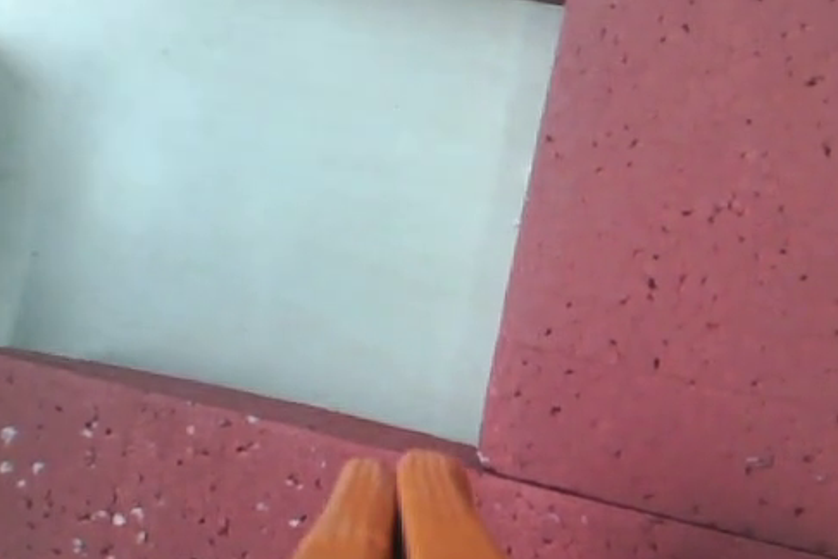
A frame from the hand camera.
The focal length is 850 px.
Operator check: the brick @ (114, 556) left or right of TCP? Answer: left
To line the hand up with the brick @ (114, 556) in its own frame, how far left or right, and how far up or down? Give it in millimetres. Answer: 62 left and 46 down
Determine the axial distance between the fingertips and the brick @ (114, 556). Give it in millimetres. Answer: 53
